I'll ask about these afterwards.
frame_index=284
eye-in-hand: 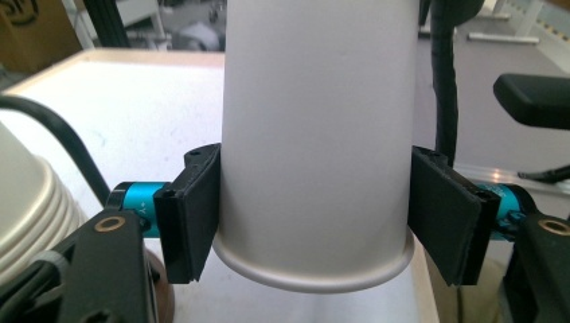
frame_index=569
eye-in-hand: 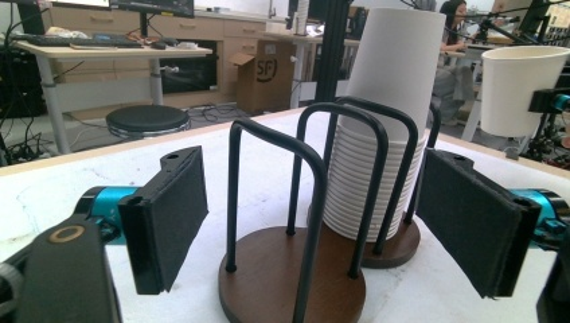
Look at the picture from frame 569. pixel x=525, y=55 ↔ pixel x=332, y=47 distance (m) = 1.201
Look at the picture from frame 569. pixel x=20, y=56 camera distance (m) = 1.726
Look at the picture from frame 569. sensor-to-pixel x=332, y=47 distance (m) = 1.454
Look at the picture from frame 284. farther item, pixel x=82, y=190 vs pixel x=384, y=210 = pixel x=82, y=190
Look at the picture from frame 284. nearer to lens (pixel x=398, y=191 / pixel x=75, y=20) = pixel x=398, y=191
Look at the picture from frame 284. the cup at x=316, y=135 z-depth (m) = 0.076
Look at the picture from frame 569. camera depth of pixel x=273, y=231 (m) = 0.258
